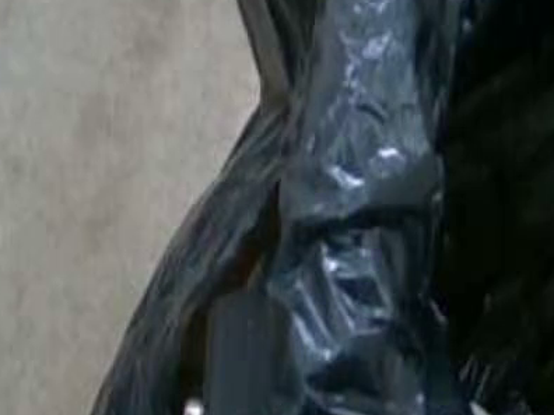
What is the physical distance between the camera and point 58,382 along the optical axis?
1.884 feet

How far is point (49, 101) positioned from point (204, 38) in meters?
0.180

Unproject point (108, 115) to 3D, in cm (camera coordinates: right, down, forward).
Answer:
(-17.7, -7.2, 71.8)

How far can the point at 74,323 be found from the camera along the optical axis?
0.602m

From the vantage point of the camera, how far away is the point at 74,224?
65.1 centimetres

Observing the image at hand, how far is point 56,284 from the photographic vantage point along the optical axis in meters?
0.618

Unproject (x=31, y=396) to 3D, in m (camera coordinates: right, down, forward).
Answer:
(-0.209, 0.121, 0.566)

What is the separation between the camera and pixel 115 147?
0.699 metres

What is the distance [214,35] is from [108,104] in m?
0.139

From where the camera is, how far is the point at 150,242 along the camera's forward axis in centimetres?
64.6

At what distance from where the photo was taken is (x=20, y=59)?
0.742 metres

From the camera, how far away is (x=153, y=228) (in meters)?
0.657

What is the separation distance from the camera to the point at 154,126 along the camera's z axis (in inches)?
28.21

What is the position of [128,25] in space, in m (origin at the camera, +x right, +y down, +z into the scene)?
(-0.169, -0.153, 0.781)
